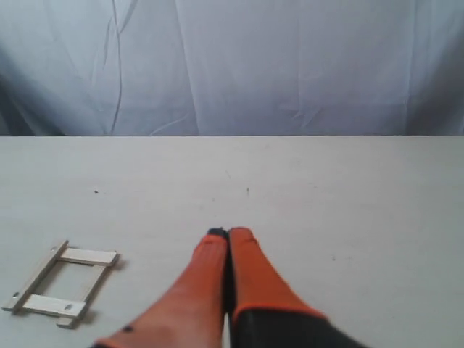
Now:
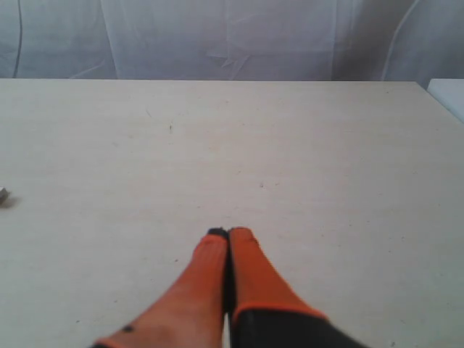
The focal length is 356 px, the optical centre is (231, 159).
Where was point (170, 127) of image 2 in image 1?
[248, 189]
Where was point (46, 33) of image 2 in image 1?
[140, 93]
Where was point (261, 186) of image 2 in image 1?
[333, 260]
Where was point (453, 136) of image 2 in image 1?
out of view
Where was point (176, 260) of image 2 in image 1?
hidden
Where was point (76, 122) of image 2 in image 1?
[168, 184]
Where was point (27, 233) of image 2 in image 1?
[136, 295]
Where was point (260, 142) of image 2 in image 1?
[332, 209]
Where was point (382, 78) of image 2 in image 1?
[460, 131]
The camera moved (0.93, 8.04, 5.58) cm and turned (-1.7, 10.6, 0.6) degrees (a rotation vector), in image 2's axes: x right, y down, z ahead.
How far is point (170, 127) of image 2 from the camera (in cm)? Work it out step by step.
In image 1: (248, 189)
Lens distortion: small
Corrected for the turn = (248, 189) rotated by (1.7, -10.6, -0.6) degrees = (182, 179)
Shift in y = 179 − 127 = 52 px
Pixels from centre = 179 − 159 = 20 px
Depth = (focal length × move down − pixels from centre × move ahead) / shift = (356 × 8.04 − 20 × 5.58) / 52 = (2862.24 − 111.6) / 52 = 2750.64 / 52 = 52.9 cm
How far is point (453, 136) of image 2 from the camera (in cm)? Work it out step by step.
In image 1: out of view, so can't triangulate
Depth by eye ≈ 51.3 cm
